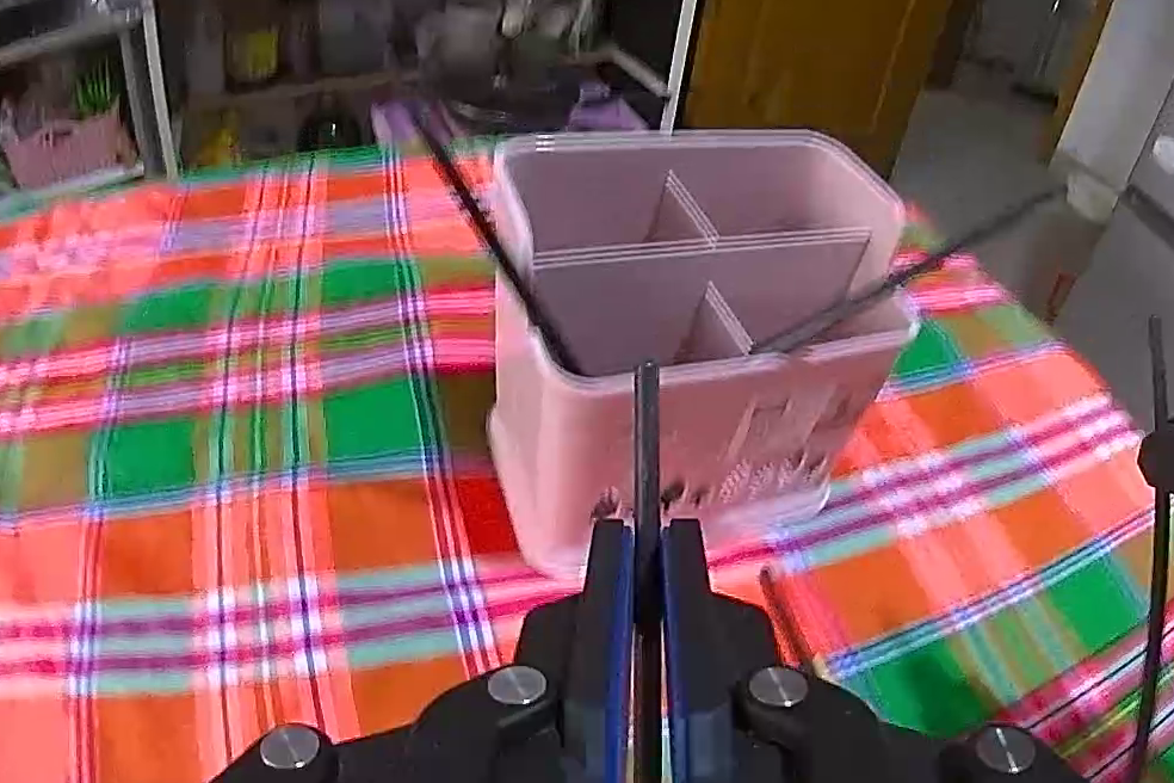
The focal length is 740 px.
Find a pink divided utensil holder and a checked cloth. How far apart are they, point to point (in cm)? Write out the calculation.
Pink divided utensil holder: at (675, 251), depth: about 25.8 cm
Checked cloth: at (179, 493), depth: about 27.2 cm
Difference across the image: about 23.8 cm
Depth difference = 27.2 - 25.8 = 1.4 cm
Total distance = sqrt(difference across the image^2 + depth difference^2) = sqrt(23.8^2 + 1.4^2) = 23.8 cm
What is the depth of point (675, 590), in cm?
10.2
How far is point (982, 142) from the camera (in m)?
2.77
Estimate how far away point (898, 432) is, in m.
0.38
